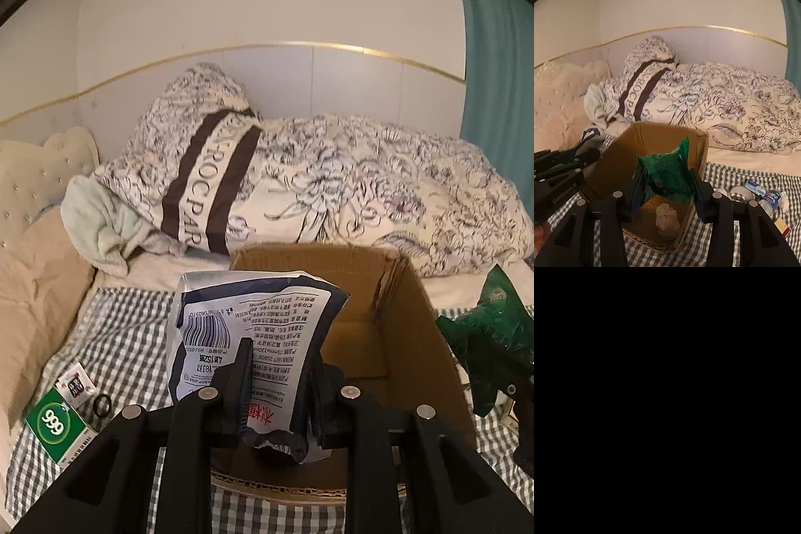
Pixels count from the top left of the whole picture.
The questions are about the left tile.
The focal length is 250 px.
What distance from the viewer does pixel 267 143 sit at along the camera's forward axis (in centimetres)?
46.5

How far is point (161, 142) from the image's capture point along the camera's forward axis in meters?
0.552

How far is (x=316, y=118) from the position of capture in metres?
0.643

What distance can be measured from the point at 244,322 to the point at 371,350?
30.4 centimetres

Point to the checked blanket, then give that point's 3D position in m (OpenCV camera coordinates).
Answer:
(131,328), at (-0.238, 0.105, 0.388)

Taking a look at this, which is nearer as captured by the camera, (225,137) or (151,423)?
(151,423)

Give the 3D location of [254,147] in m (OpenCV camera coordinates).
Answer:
(-0.025, -0.229, 0.447)

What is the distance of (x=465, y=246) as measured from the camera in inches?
16.87

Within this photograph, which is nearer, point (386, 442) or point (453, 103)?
point (386, 442)

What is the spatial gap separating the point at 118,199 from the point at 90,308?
27.7cm

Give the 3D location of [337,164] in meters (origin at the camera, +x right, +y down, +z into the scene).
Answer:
(0.135, -0.203, 0.456)

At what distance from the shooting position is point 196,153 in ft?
1.391

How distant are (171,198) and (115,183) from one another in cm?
17.5

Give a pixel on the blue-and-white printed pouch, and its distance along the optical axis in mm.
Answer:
(254, 337), 110 mm

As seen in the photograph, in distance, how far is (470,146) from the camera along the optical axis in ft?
1.902

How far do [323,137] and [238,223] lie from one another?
1.099 feet

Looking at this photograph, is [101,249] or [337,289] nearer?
[337,289]

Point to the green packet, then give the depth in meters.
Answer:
(492,325), 0.087 meters

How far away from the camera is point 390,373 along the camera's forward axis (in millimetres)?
307

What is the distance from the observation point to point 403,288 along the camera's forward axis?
0.293 meters

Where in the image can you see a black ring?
(102, 405)

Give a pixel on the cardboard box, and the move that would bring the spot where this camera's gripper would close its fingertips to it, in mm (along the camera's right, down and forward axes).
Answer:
(418, 313), offset (168, 8, 119)
